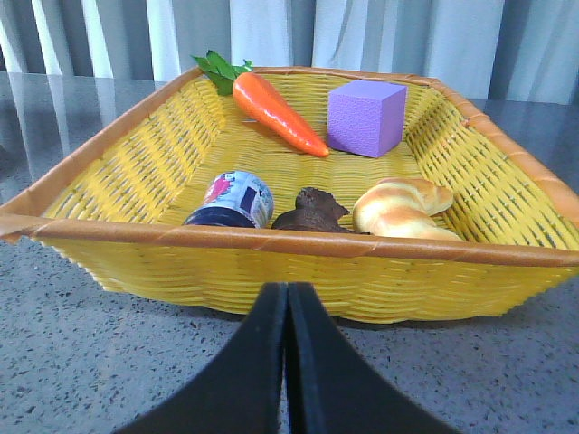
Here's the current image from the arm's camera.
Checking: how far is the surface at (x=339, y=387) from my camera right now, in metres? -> approximately 0.068 metres
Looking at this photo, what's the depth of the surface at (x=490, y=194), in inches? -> approximately 12.2 inches
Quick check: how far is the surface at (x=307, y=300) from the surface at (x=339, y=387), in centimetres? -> approximately 3.3 centimetres
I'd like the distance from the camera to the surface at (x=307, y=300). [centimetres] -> approximately 10.0 centimetres
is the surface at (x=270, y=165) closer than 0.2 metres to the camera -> nope
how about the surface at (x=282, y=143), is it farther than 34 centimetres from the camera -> yep
